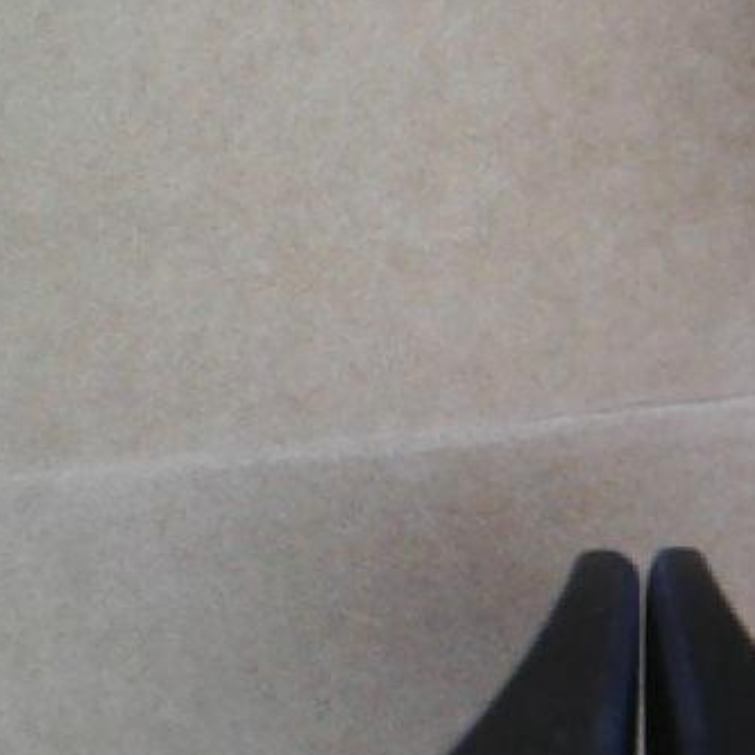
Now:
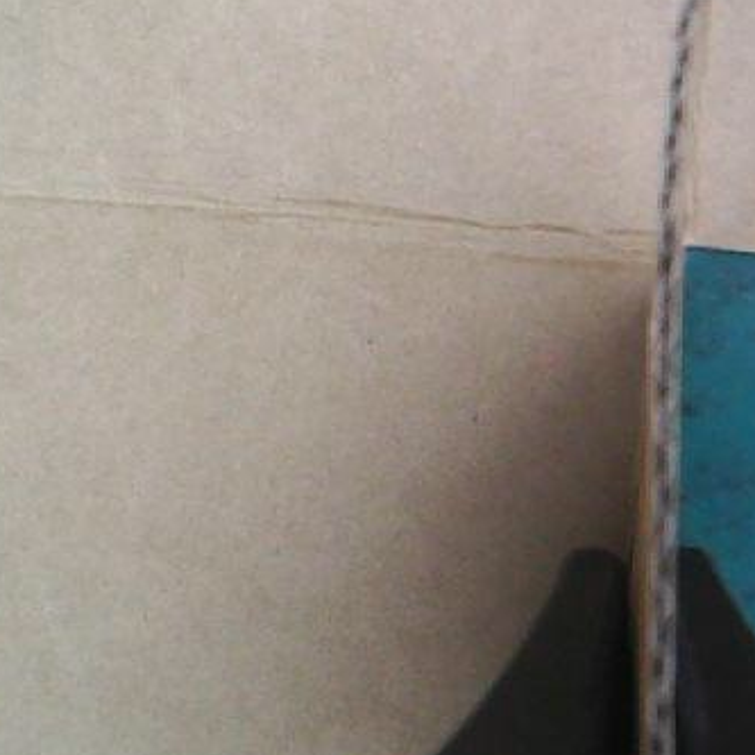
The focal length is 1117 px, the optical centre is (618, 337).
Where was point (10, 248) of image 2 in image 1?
out of view
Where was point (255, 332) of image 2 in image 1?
out of view
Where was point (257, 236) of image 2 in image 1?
out of view
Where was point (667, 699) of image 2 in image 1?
on the gripper
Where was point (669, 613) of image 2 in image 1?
on the gripper
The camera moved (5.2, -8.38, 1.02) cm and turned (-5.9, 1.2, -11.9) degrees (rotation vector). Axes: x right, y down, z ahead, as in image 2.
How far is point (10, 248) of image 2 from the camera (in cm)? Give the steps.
In image 1: out of view, so can't triangulate
Depth ≈ 17.6 cm
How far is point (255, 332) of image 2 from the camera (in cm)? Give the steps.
In image 1: out of view, so can't triangulate
Depth ≈ 17.0 cm
